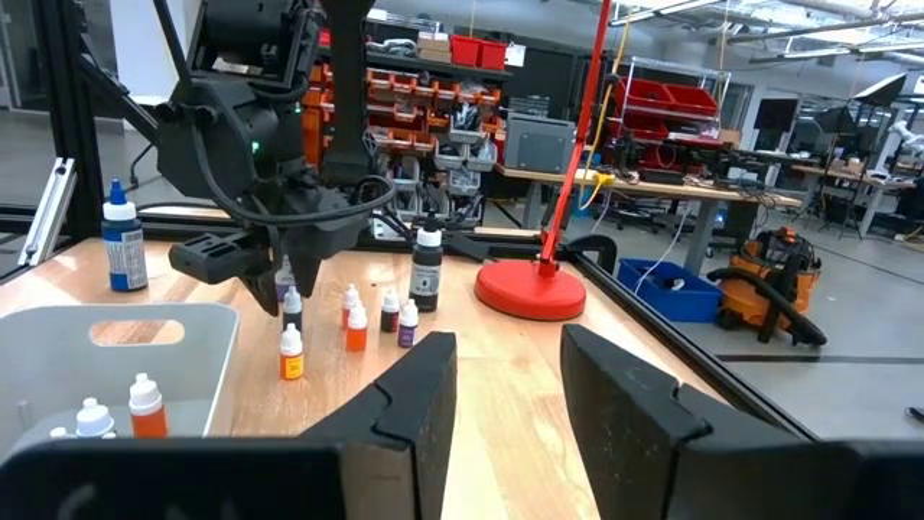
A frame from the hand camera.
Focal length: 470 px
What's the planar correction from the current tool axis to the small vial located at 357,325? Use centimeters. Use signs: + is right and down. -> (-11.3, 15.4)
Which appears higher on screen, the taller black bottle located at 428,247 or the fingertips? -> The taller black bottle located at 428,247
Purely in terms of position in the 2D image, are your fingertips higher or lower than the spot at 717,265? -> Lower
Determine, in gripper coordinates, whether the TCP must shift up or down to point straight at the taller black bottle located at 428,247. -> down
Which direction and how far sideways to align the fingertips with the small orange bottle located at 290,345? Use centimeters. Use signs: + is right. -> -15.4
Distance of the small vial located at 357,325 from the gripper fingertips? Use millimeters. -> 354
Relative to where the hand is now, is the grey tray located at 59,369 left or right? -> left
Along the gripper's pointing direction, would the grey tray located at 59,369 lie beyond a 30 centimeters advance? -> No
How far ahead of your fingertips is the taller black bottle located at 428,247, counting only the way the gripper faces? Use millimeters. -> 402
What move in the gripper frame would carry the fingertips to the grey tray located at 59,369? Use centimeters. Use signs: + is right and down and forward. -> (-29.0, 12.3, 17.7)
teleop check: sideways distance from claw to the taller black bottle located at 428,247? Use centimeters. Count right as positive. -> -5.2
